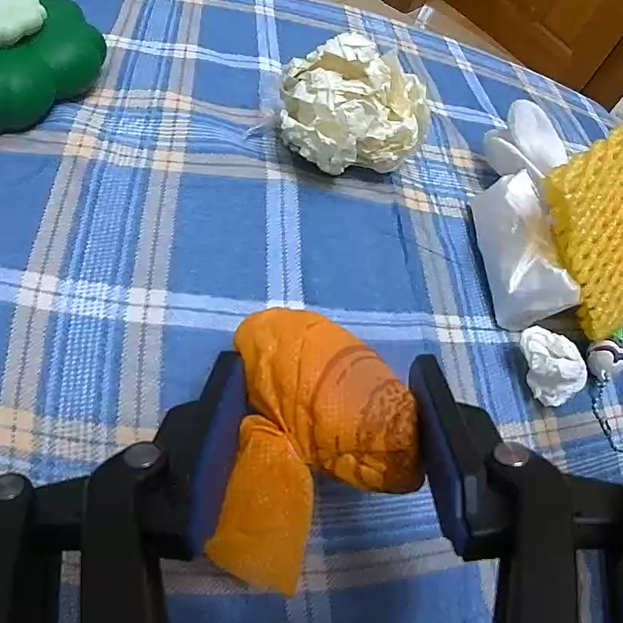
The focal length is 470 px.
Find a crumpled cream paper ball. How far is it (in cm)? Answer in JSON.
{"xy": [351, 113], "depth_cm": 17.8}
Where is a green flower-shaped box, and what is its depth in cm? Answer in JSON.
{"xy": [12, 67], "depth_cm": 15.3}
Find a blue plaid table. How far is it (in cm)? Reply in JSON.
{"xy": [31, 321], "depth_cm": 12.8}
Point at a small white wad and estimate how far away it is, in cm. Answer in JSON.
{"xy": [551, 367], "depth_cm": 16.4}
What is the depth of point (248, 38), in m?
0.26
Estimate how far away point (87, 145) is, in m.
0.17
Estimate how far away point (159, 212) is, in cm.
16.9
